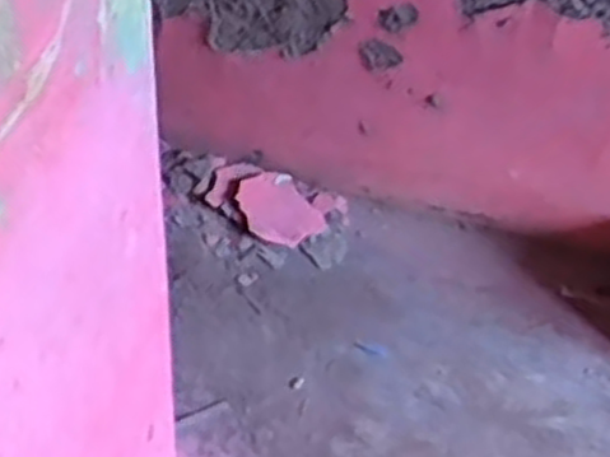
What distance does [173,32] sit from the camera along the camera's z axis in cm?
184.6

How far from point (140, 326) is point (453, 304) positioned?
901 millimetres

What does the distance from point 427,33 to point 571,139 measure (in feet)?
1.080

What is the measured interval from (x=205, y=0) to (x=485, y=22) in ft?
1.630

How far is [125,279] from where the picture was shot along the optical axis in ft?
3.394

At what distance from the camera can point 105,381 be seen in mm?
1065

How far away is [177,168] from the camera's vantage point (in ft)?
6.607

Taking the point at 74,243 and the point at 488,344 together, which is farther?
the point at 488,344

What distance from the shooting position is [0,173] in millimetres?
692

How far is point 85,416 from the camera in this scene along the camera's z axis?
1.020 meters

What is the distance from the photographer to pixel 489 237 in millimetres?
1996

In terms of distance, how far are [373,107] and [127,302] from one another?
931mm

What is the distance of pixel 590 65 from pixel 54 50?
3.909 ft

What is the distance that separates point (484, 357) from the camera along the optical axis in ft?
5.944

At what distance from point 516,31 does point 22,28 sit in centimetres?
115.5

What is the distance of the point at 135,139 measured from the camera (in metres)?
0.945

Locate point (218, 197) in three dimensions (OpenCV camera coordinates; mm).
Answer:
(-174, -61, 1980)

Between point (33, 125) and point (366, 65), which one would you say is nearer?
point (33, 125)

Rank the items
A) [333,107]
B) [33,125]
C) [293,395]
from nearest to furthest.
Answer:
[33,125] → [293,395] → [333,107]

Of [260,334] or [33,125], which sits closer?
[33,125]

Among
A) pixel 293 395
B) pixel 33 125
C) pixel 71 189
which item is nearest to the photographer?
pixel 33 125

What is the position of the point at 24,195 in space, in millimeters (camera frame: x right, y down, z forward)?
(-211, -25, 739)

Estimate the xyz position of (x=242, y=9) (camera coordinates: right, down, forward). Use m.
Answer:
(-0.113, -0.394, 1.799)
